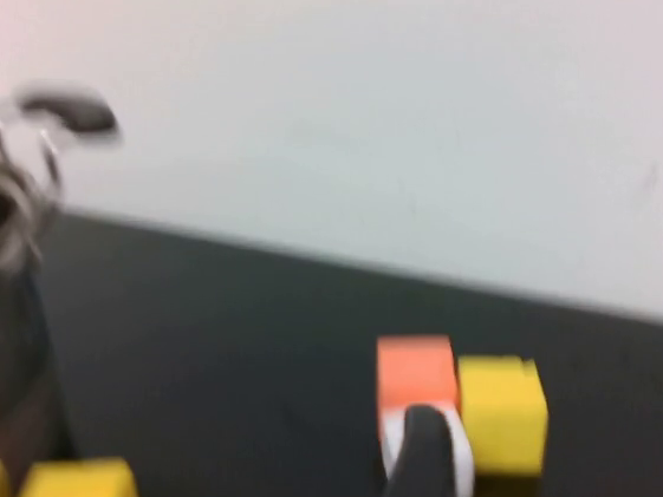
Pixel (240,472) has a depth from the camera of 12.9 inches.
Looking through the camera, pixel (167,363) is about 16.0 inches away.
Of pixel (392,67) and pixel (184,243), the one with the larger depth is pixel (184,243).
